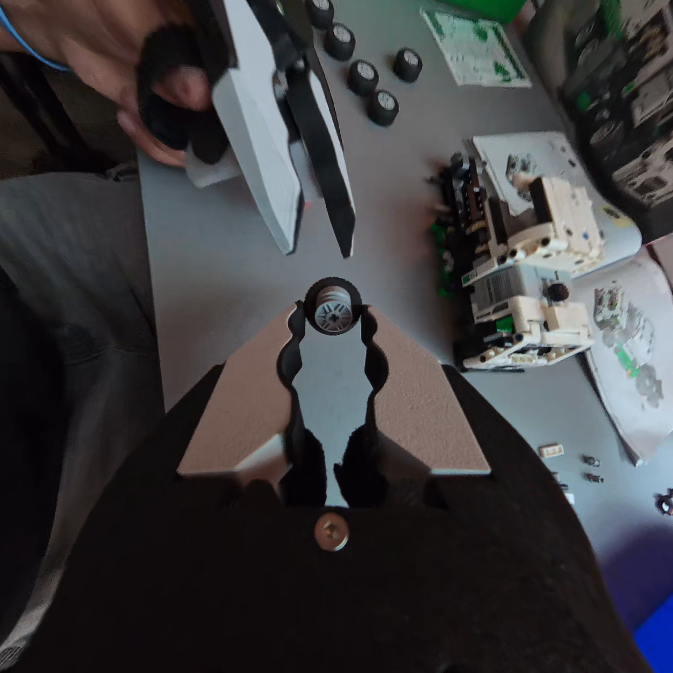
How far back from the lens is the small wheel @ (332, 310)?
That's 13.3 cm.
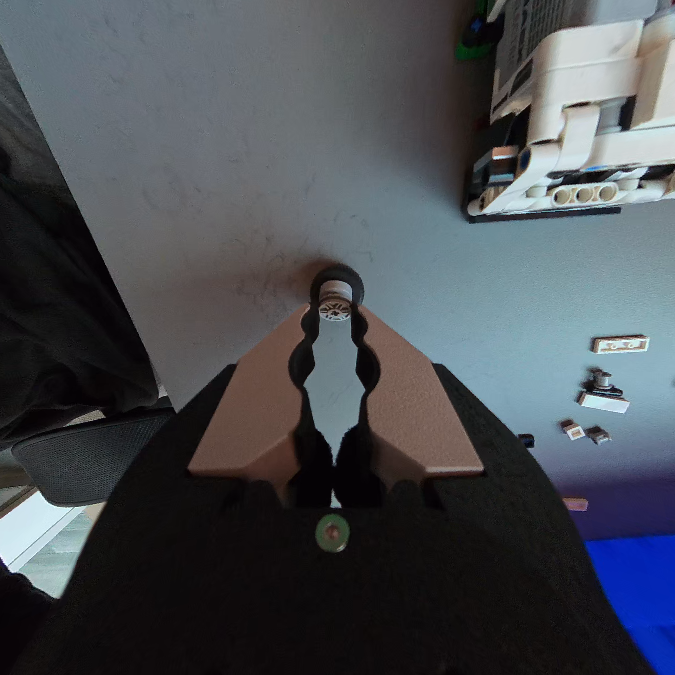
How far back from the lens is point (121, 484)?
That's 6.1 cm.
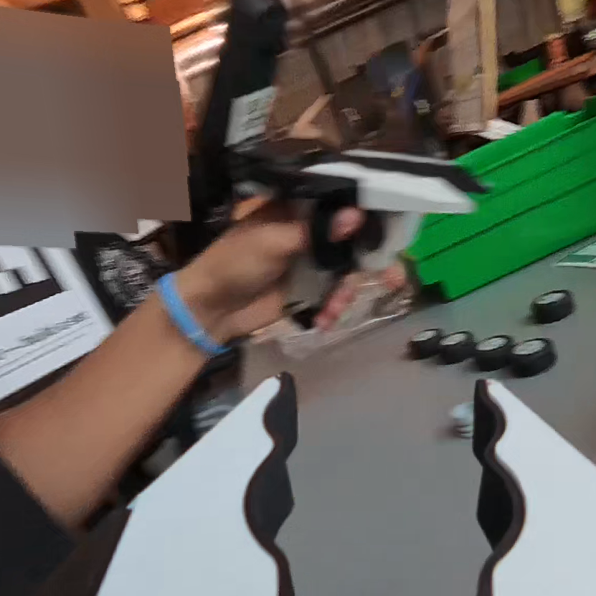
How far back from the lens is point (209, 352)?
That's 43.3 cm.
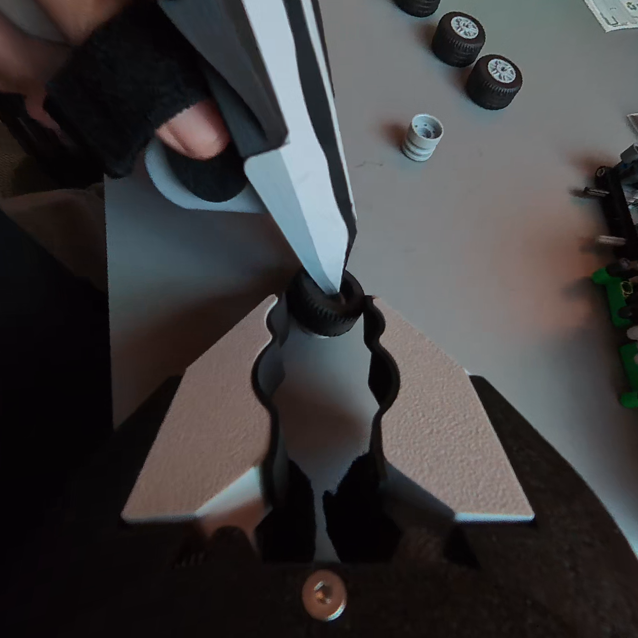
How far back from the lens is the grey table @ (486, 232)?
That's 19.6 cm.
